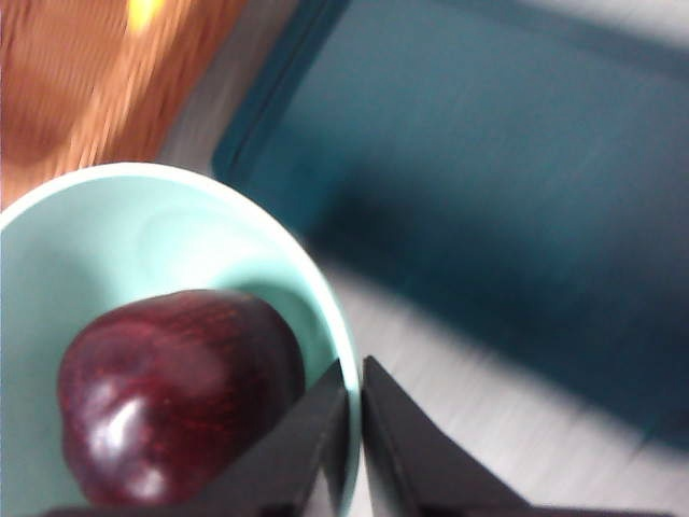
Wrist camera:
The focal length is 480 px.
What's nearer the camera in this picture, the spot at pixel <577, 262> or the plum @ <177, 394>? plum @ <177, 394>
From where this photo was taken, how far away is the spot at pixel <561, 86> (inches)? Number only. 8.8
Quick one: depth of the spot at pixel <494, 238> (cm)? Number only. 21.9
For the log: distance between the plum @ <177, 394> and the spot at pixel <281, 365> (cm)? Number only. 3.1
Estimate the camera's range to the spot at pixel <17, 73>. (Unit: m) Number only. 0.313
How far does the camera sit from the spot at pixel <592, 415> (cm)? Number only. 19.8
